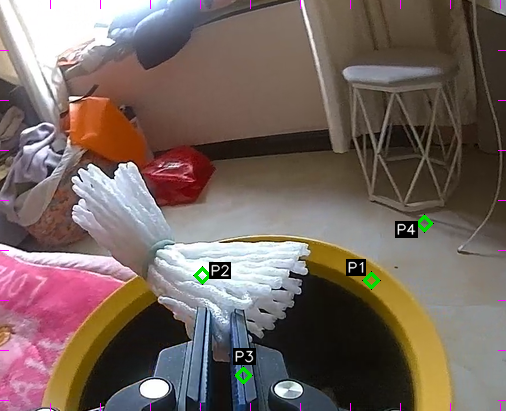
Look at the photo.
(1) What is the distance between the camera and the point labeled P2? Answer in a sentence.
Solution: The camera's distance to the point labeled P2 comes out to 146 millimeters.
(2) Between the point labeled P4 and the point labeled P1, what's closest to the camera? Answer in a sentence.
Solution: Comparing the point labeled P4 and the point labeled P1, the smaller distance from the camera belongs to the point labeled P1.
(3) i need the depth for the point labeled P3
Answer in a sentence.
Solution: Measured from the camera, the point labeled P3 is 82 millimeters away.
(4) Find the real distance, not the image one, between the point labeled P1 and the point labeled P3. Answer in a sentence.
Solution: The distance separating the point labeled P1 and the point labeled P3 is roughly 172 millimeters.
